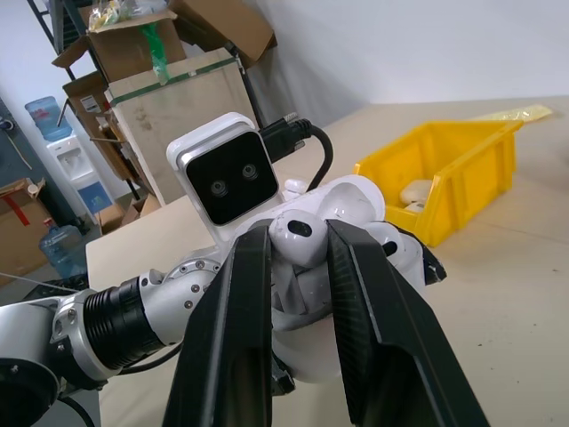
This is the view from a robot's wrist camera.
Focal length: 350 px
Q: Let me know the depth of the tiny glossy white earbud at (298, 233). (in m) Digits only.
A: 0.092
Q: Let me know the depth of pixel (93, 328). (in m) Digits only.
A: 0.227
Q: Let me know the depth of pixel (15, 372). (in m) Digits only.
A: 0.209
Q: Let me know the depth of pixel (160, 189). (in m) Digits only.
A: 1.137
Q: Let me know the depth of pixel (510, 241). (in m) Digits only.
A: 0.323
